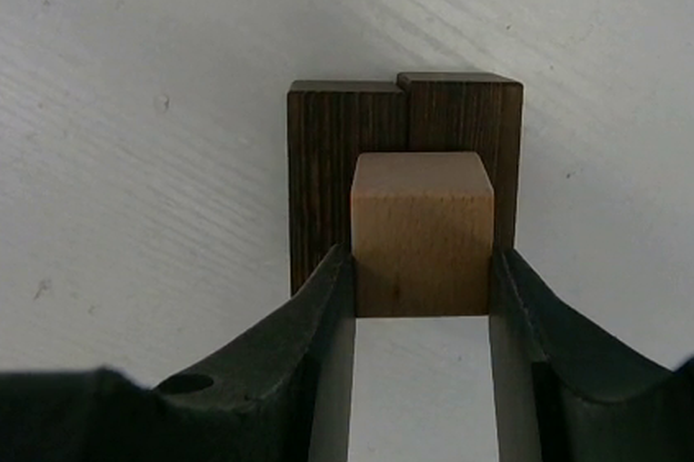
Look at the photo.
* **finger-to-dark brown block gap:** 3 cm.
* **fingertips to the light tan cube:** 2 cm.
